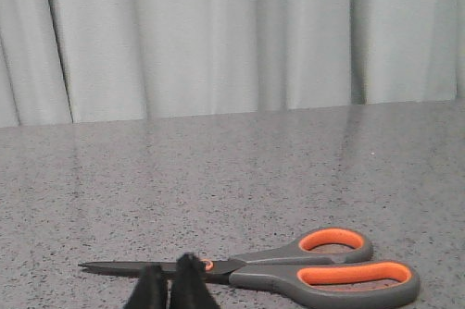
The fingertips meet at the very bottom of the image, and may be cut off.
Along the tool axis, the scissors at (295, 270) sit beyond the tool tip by 13 centimetres.
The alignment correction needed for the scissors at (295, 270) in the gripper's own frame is 8 centimetres to the right and 8 centimetres down.
